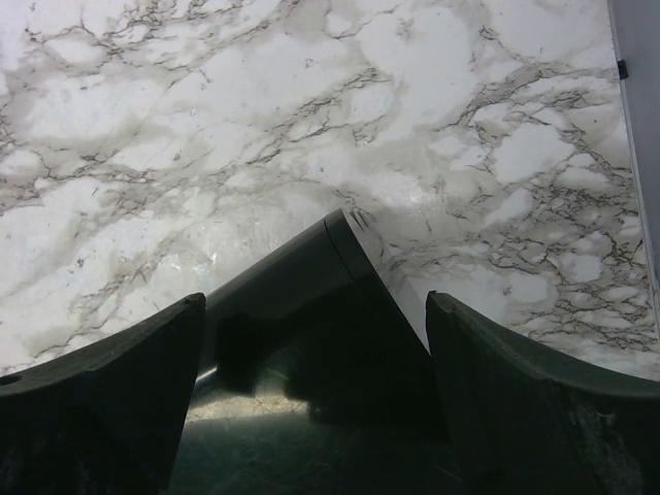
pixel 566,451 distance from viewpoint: 2.5 in
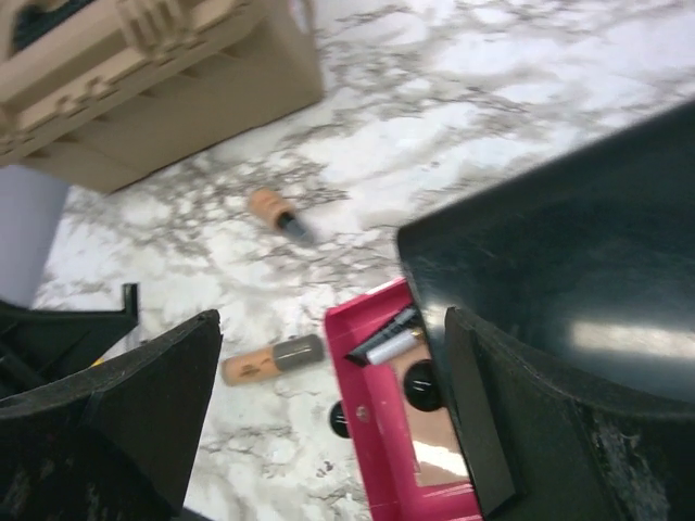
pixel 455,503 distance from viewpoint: 11.5 in
